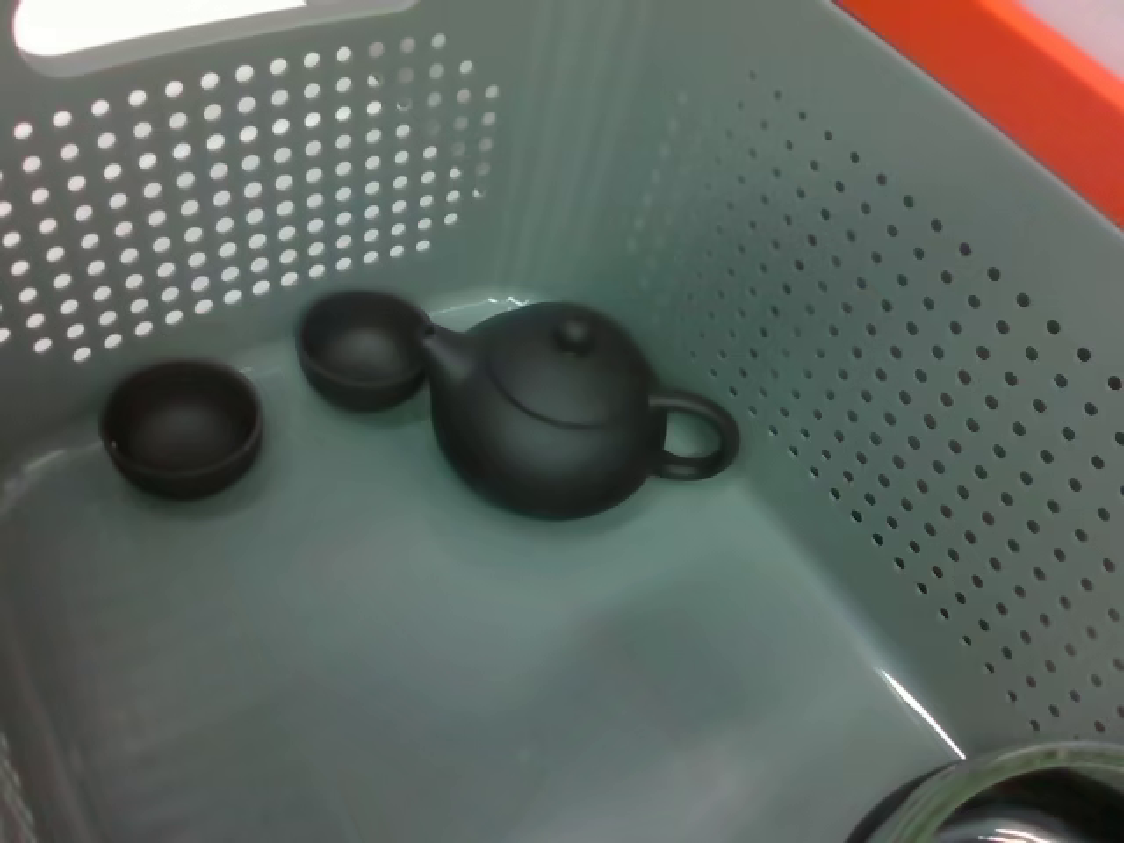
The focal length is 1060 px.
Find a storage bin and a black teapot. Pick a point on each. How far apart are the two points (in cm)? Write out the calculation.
Storage bin: at (329, 650), depth ~ 32.6 cm
Black teapot: at (552, 408), depth ~ 34.9 cm
Difference across the image ~ 10.0 cm
Depth difference = 34.9 - 32.6 = 2.3 cm
Distance = sqrt(difference across the image**2 + depth difference**2) = sqrt(10.0**2 + 2.3**2) = 10.3 cm
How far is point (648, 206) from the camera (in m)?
0.37
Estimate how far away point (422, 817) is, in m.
0.30
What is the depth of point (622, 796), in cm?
31.5
